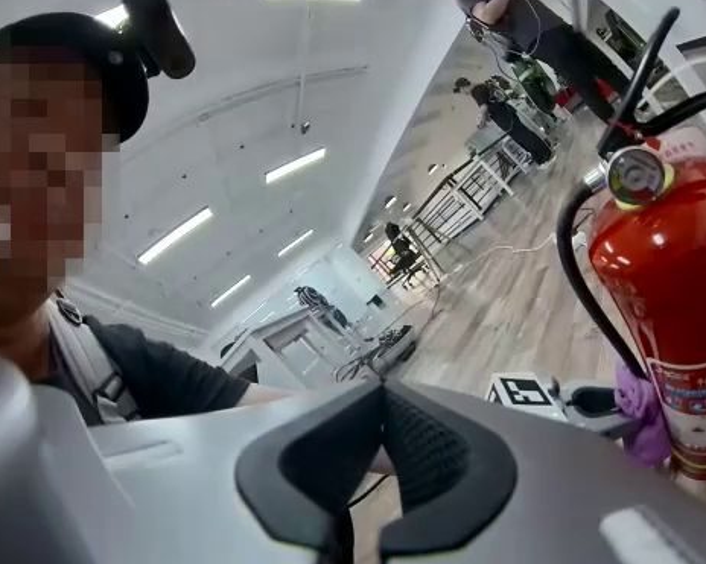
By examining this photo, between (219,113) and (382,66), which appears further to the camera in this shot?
(382,66)

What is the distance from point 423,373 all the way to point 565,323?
26.87 inches

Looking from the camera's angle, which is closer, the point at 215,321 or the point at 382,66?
the point at 382,66

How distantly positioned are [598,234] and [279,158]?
16.240 ft

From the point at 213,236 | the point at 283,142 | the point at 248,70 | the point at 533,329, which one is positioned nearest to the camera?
the point at 533,329

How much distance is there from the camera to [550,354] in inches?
19.07

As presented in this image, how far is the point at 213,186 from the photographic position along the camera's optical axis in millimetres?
3568

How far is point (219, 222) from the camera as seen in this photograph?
14.821 ft

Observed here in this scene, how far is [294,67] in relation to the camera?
2428 mm

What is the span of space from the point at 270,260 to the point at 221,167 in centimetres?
321.7

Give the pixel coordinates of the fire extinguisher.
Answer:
(676,263)

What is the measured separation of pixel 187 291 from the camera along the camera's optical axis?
540.9 cm

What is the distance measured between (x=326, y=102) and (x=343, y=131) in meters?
0.97

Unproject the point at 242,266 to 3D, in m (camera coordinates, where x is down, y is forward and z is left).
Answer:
(-0.394, 6.151, 3.036)

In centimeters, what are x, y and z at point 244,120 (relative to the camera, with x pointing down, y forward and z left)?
(-231.5, 284.6, 165.9)

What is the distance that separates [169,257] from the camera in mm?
4126

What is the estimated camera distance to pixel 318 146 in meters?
4.38

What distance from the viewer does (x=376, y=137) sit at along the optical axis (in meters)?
4.05
